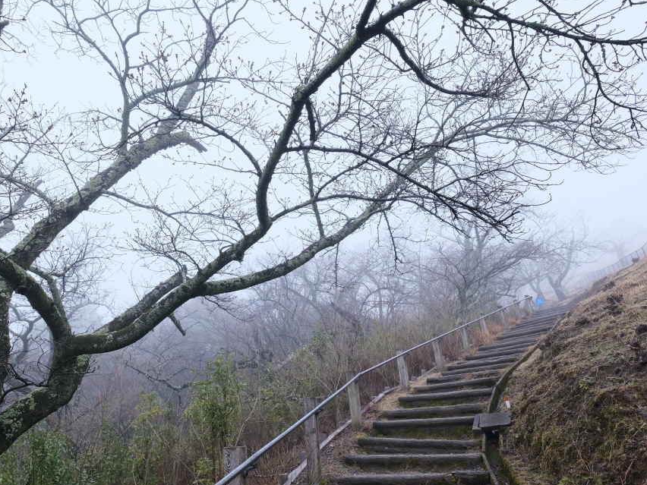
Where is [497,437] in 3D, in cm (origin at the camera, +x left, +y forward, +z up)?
(-221, 612, -253)

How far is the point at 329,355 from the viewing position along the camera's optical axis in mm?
10891

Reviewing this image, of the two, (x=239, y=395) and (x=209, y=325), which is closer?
(x=239, y=395)

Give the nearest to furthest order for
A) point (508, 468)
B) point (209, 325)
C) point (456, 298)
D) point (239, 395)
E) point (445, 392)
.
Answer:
point (508, 468)
point (239, 395)
point (445, 392)
point (456, 298)
point (209, 325)

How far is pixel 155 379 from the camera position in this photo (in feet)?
27.7

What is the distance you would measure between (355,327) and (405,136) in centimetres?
825

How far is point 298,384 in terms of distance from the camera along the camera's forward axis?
33.1 ft

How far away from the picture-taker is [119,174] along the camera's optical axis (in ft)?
22.4

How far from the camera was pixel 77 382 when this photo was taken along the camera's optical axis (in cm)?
495

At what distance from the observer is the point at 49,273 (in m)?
5.90

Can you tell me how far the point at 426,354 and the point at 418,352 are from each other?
35 cm

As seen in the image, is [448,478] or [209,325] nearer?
[448,478]

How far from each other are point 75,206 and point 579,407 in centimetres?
633

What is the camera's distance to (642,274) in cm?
1169

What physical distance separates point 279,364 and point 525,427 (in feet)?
26.2

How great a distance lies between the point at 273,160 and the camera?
15.7 ft

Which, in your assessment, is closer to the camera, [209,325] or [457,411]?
[457,411]

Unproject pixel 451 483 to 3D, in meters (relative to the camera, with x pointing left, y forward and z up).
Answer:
(-1.45, 5.34, -2.77)

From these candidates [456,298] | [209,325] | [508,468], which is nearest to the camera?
[508,468]

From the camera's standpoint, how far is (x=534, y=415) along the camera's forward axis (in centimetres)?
567

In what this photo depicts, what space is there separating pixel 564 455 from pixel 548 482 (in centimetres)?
31

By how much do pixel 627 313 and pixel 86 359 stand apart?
6.84m

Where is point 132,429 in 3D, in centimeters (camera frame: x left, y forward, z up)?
(400, 899, -391)
